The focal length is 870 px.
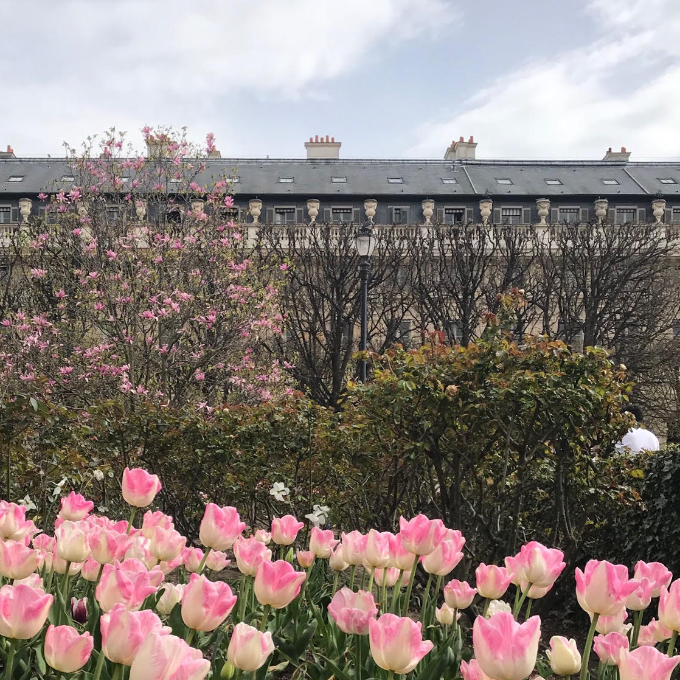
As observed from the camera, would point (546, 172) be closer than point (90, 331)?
No

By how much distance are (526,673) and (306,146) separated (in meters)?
45.6

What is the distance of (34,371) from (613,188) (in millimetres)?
34088

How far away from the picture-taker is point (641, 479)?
6.45 meters

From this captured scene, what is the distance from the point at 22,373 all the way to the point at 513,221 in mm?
27639

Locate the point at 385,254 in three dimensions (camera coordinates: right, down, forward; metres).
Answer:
(1.40, -2.66, 27.23)

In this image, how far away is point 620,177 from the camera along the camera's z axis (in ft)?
145

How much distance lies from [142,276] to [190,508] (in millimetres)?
7705

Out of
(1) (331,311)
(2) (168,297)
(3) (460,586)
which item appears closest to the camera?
(3) (460,586)

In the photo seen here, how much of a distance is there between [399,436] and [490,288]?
71.7 ft

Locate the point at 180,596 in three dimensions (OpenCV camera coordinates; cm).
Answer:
(-44, 70, 234)

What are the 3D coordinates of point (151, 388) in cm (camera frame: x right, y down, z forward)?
(-307, 78, 1398)

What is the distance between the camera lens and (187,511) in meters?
8.09

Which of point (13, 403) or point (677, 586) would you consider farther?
point (13, 403)

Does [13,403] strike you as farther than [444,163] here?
No

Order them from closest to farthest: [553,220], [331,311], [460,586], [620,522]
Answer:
[460,586] → [620,522] → [331,311] → [553,220]

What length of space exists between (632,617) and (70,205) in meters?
15.8

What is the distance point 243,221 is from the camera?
3655 cm

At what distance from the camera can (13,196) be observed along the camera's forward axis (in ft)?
128

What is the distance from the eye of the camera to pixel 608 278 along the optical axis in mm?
28046

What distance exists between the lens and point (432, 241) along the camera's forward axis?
2767 centimetres

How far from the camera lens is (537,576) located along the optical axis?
2.26 m

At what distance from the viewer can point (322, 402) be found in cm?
2479
